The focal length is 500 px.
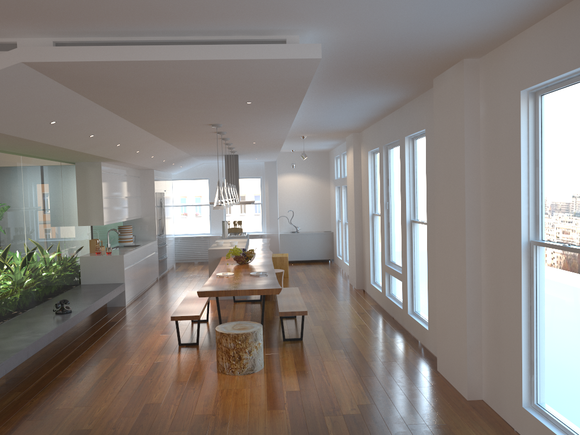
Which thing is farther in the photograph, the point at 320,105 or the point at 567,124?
the point at 320,105

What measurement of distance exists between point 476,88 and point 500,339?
6.30 ft

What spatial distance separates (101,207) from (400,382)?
17.7 ft

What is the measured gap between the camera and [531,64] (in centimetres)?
318

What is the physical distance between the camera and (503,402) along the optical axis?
12.1 feet

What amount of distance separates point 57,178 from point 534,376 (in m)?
6.37

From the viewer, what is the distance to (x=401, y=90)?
5.06 metres

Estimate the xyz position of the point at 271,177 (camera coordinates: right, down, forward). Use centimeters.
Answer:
(-49, -103, 1292)

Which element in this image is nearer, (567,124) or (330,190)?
(567,124)

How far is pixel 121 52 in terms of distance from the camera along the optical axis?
9.92ft

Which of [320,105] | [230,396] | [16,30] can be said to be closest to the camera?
[16,30]

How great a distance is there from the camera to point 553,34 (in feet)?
9.62

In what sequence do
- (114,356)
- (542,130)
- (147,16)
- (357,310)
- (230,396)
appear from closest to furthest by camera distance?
(147,16) → (542,130) → (230,396) → (114,356) → (357,310)

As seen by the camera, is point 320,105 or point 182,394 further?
point 320,105

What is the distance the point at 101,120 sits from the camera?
16.4ft

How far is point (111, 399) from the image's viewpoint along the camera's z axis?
4249mm

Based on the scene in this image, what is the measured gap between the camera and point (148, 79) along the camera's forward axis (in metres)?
3.51

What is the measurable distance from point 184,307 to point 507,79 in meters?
4.22

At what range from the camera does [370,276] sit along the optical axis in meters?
8.16

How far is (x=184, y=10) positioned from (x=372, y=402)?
3173mm

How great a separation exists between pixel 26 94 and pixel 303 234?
899cm

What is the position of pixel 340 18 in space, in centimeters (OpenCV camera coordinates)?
(30, -116, 293)

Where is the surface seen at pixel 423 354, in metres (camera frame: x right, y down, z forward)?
(1.38, 1.42, 5.18)
